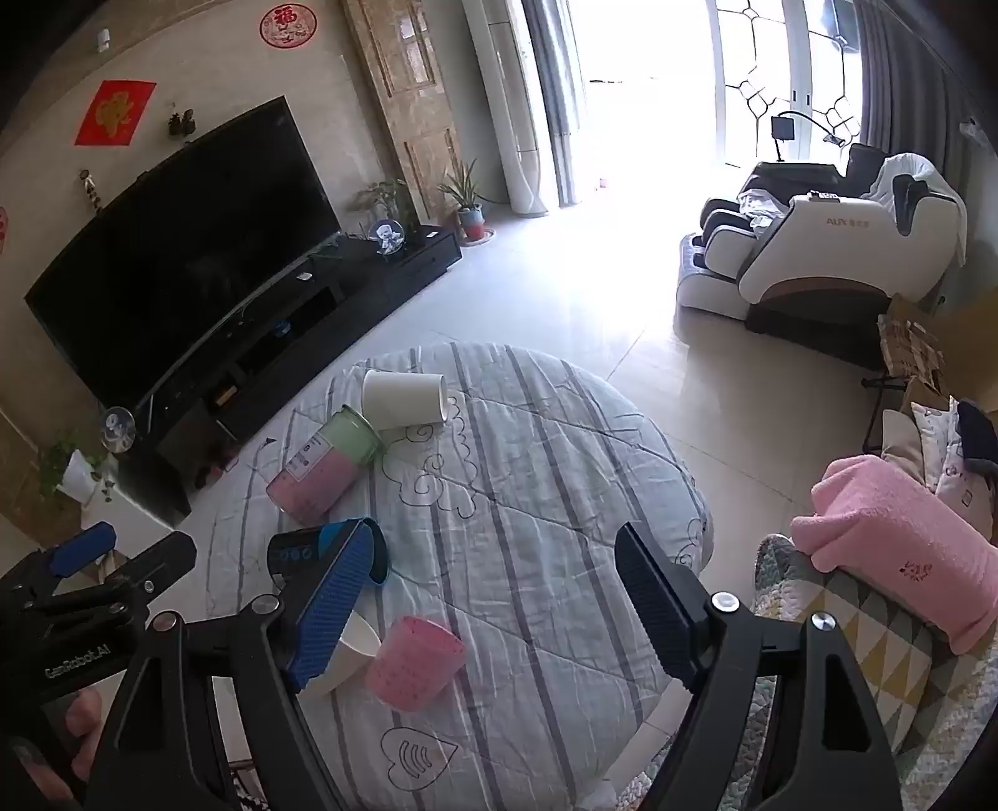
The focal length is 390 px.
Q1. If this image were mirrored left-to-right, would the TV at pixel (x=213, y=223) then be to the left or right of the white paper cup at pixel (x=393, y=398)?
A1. right

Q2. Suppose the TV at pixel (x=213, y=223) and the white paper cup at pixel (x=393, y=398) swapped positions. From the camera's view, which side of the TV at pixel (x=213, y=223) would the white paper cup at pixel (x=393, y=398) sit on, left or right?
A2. left

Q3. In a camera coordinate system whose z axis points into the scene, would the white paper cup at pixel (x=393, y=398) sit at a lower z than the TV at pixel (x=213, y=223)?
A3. yes

